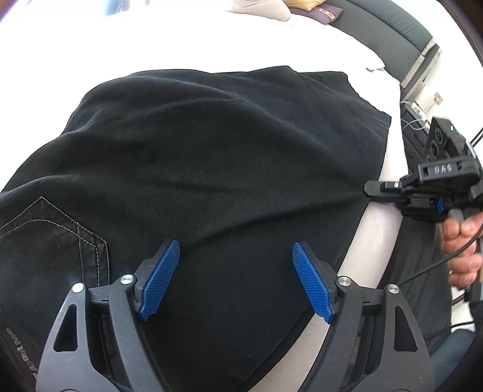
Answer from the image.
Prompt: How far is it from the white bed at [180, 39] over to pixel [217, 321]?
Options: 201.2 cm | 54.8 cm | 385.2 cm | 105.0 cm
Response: 54.8 cm

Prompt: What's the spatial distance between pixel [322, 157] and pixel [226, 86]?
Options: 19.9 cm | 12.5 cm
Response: 12.5 cm

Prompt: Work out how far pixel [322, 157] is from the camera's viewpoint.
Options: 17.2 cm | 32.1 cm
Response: 17.2 cm

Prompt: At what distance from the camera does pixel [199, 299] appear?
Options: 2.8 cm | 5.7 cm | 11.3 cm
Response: 11.3 cm

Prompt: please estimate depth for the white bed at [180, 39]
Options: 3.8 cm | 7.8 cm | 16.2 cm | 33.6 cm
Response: 33.6 cm

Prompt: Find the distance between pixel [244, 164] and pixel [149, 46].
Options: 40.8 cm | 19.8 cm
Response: 40.8 cm

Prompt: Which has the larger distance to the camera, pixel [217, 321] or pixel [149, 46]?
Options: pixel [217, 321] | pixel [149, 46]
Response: pixel [149, 46]

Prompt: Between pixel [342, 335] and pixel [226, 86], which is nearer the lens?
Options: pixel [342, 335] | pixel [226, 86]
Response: pixel [342, 335]

